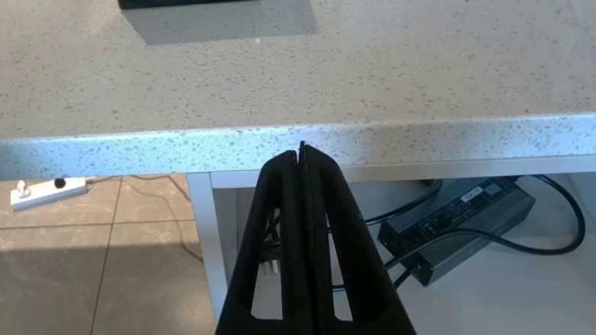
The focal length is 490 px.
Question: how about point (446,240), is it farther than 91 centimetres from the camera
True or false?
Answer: False.

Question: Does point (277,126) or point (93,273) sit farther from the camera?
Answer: Point (93,273).

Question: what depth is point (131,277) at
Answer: Around 113.7 centimetres.

